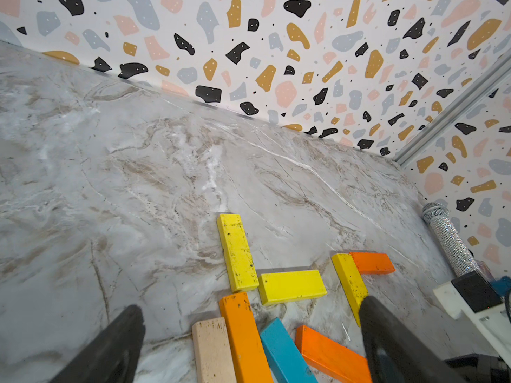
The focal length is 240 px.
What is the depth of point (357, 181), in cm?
54.8
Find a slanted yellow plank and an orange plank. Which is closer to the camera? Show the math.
Slanted yellow plank: at (355, 290), depth: about 32.1 cm
Orange plank: at (250, 363), depth: about 21.3 cm
Compare the depths: 21.3 < 32.1
Closer to the camera: orange plank
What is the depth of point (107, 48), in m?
0.408
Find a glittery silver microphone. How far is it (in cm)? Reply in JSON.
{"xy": [435, 212], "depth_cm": 53.5}
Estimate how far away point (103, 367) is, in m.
0.070
